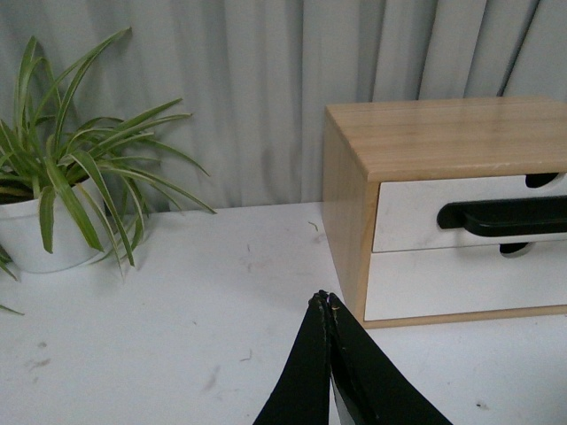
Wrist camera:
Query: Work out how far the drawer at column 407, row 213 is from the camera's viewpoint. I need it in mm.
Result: 335 millimeters.
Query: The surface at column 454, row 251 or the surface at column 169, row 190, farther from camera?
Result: The surface at column 169, row 190.
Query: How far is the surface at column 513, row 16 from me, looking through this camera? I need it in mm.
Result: 526 millimeters.
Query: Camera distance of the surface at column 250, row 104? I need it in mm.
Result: 573 millimeters.
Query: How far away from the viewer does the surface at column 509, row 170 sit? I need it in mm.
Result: 319 millimeters.
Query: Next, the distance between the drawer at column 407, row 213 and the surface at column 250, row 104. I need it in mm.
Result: 345 millimeters.
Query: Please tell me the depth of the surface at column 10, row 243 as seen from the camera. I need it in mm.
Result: 486 millimeters.
